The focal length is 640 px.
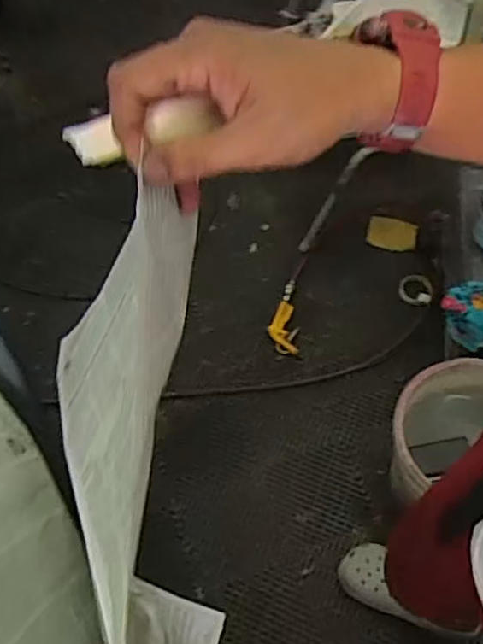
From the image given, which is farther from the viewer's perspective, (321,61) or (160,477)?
(160,477)

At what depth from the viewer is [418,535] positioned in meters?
0.847

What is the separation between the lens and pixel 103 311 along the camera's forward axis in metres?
0.708

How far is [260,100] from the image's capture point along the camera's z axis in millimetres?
321

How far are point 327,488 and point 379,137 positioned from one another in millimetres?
1182

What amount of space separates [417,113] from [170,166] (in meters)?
0.139

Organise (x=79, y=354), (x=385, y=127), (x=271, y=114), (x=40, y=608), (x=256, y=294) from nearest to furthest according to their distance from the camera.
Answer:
(x=271, y=114) < (x=385, y=127) < (x=40, y=608) < (x=79, y=354) < (x=256, y=294)

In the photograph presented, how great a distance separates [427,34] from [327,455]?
4.044 feet

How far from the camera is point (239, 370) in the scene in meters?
1.589

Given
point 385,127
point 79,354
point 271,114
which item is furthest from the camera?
point 79,354

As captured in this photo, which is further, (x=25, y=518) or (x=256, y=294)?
(x=256, y=294)

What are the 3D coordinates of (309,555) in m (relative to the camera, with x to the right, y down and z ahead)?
(0.145, 0.498, 1.369)

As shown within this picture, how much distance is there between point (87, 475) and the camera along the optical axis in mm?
561

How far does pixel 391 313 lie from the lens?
1.673 metres

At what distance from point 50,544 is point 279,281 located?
1.165 meters

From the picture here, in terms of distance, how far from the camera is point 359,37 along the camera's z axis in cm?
37.7

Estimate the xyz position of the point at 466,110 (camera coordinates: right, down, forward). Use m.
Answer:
(0.125, -0.118, 0.350)

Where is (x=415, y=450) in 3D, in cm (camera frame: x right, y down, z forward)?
(34.0, 25.2, 124.3)

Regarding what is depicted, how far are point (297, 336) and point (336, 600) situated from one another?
632mm

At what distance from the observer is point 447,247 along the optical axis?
5.689ft

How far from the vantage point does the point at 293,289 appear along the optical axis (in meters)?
1.702

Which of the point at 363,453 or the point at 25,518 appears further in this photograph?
the point at 363,453

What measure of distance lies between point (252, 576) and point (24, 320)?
0.878 metres
